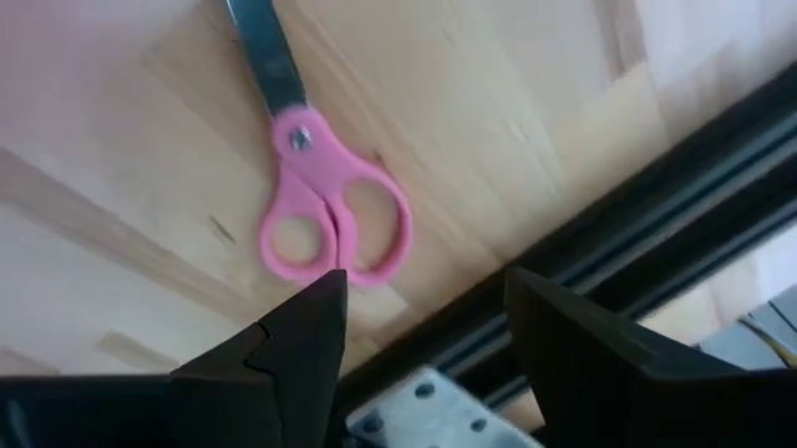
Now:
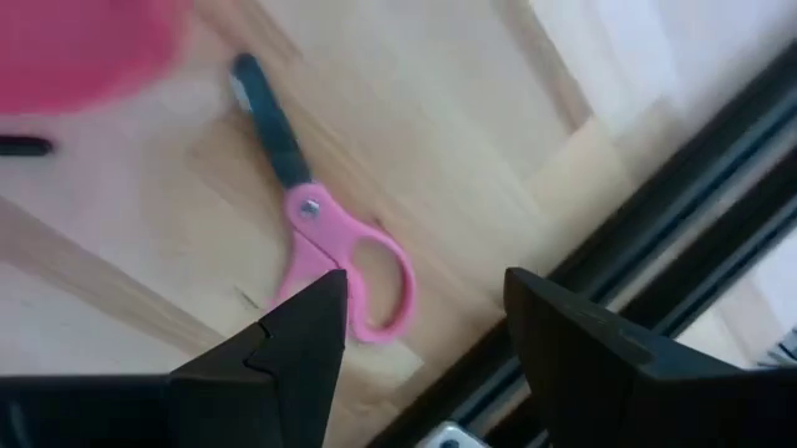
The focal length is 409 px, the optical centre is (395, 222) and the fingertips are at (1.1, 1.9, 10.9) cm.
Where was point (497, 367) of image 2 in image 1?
[484, 323]
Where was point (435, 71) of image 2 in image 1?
out of view
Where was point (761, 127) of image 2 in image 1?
out of view
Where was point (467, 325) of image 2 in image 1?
[459, 272]
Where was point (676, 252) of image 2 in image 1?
[690, 221]
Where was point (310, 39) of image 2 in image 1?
out of view
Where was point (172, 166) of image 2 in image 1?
[129, 70]
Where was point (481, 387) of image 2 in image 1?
[465, 339]
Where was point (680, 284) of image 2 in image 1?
[684, 254]
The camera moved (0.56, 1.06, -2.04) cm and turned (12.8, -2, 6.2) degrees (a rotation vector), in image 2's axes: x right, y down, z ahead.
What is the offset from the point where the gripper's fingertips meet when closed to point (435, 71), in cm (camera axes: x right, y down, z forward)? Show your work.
Match in image 1: out of view, so can't triangulate
Depth: about 15.1 cm
Right of the camera = (x - centre x) * depth / focal length = (435 - 395) * 15.1 / 409 = 1.5 cm
Down from the camera = (y - centre y) * depth / focal length = (71 - 222) * 15.1 / 409 = -5.6 cm
Offset = (right, down, depth) - fingertips = (1.5, -5.6, 15.1) - (1.1, 1.9, 10.9) = (0.4, -7.5, 4.2) cm
Would closing now pinch that exact spot? no
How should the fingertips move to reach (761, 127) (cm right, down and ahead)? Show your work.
Match in image 1: out of view, so can't triangulate
Depth: about 18.2 cm
Right of the camera: about 16.5 cm
Down from the camera: about -4.3 cm
Offset = (right, down, depth) - fingertips = (16.5, -4.3, 18.2) - (1.1, 1.9, 10.9) = (15.4, -6.2, 7.3) cm
Would closing now pinch that exact spot? no
